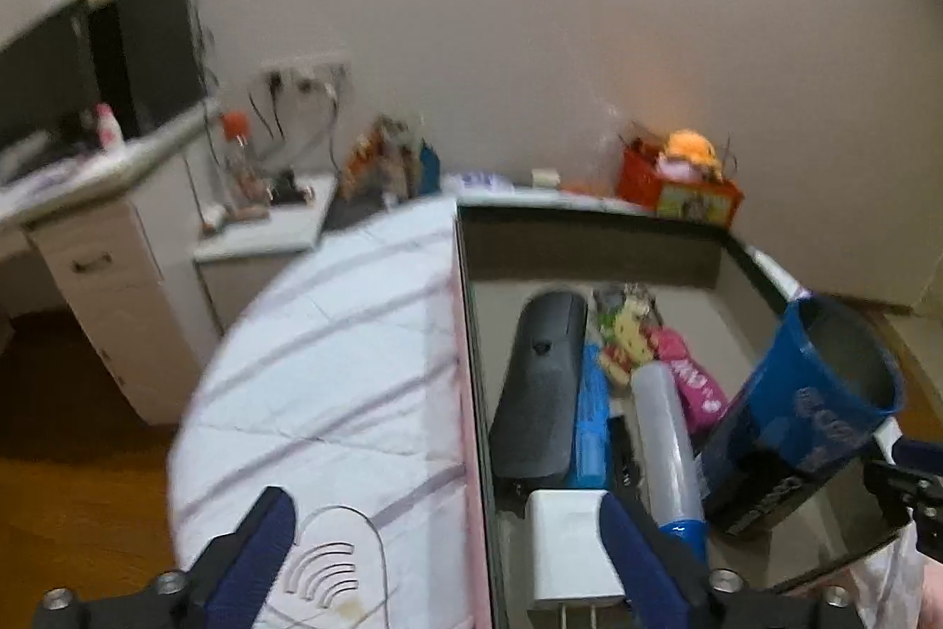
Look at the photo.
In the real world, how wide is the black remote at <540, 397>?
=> About 1.7 inches
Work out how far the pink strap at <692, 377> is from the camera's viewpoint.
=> About 9.2 inches
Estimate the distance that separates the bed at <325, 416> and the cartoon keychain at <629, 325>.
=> About 7.8 inches
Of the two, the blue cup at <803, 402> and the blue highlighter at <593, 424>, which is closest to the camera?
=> The blue cup
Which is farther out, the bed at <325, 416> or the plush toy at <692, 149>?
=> The plush toy
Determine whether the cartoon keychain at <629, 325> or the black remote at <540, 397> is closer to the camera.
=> The black remote
